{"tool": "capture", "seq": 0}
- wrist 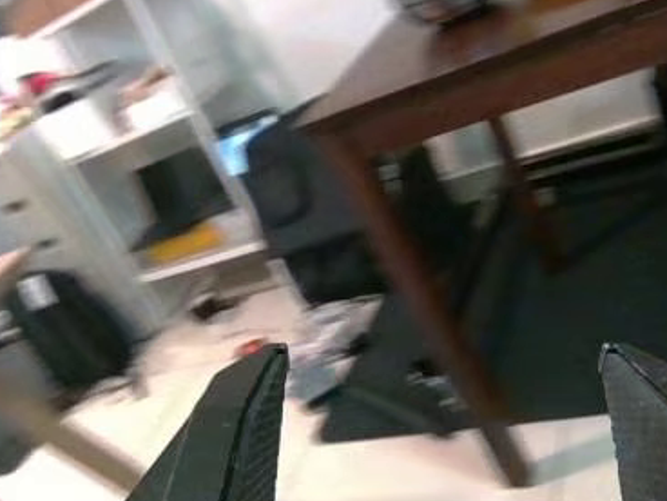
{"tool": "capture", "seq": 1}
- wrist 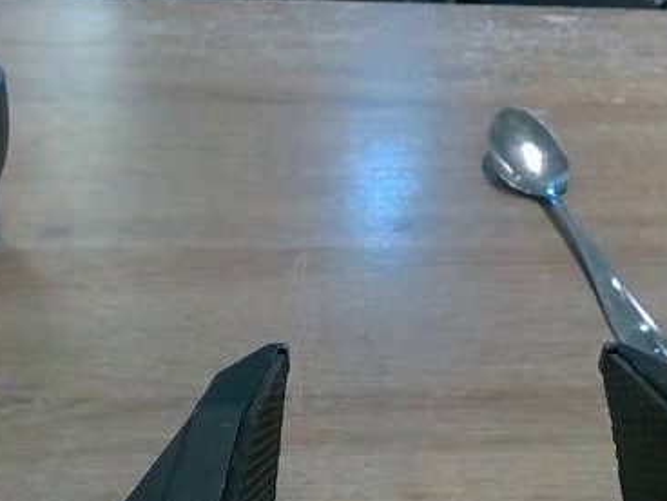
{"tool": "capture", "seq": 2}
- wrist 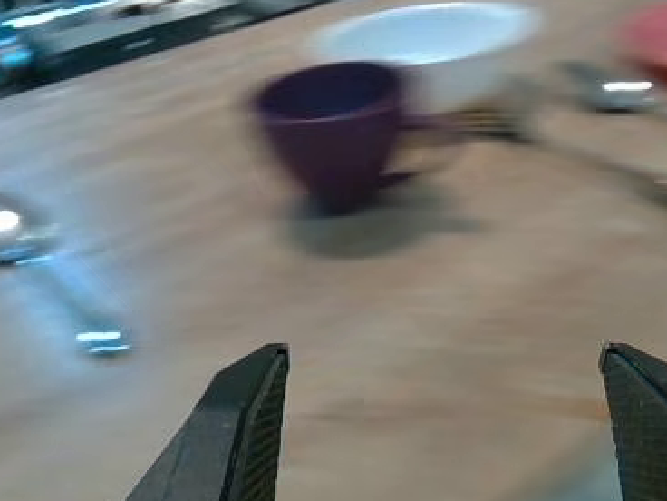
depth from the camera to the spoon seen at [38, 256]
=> around 0.394 metres
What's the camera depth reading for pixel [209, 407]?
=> around 0.085 metres
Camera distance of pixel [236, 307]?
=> around 0.321 metres
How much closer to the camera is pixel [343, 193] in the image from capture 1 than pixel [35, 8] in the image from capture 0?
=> 1.496 metres
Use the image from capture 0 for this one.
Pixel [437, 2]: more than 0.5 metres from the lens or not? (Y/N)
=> Y
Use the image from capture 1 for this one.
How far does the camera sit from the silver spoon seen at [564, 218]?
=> around 0.323 metres
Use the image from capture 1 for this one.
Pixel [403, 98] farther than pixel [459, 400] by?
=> around 0.219 metres
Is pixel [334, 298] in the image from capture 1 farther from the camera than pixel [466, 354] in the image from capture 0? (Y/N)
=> N
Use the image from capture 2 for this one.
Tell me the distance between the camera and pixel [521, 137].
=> around 0.434 metres
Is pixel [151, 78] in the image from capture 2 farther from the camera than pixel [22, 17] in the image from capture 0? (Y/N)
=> N
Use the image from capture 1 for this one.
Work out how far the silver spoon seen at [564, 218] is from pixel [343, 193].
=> around 0.100 metres
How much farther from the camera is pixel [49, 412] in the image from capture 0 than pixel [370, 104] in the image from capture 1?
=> 0.515 metres
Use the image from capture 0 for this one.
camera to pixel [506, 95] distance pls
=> around 0.728 metres
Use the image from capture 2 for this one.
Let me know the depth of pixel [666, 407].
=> around 0.083 metres
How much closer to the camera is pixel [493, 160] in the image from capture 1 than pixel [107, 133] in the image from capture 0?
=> 1.519 metres
